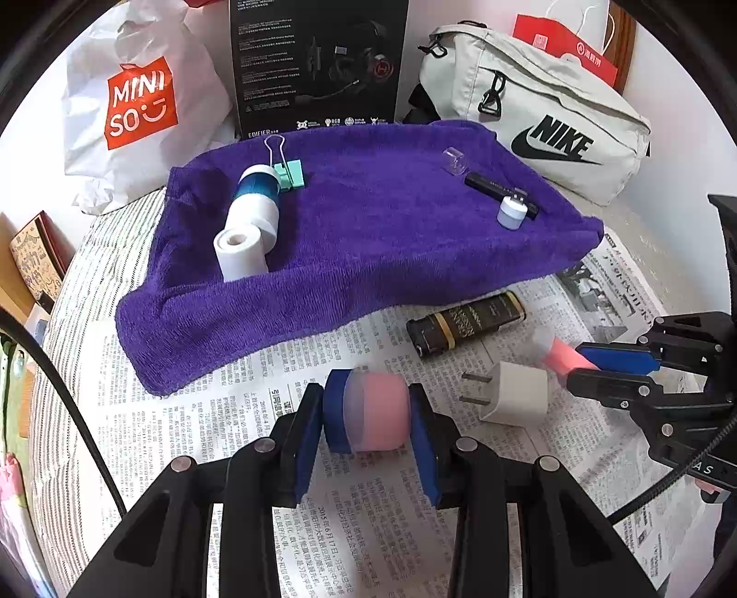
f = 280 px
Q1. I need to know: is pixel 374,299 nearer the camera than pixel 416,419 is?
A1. no

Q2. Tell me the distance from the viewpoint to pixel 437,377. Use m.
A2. 0.144

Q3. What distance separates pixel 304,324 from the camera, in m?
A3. 0.148

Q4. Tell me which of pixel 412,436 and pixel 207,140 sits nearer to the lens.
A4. pixel 412,436

